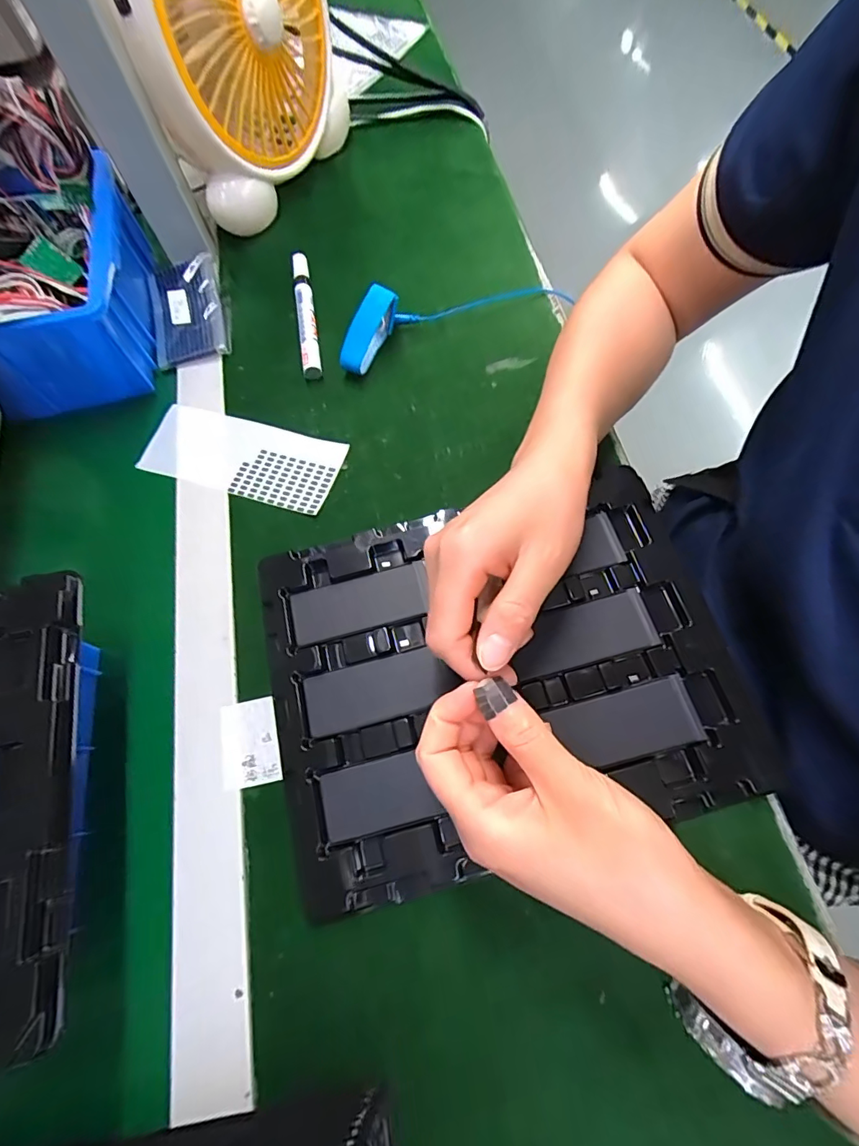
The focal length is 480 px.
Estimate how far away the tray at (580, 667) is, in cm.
30.0
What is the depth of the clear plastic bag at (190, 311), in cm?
42.8
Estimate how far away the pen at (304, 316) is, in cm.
42.3
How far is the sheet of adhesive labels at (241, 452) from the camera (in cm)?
37.7
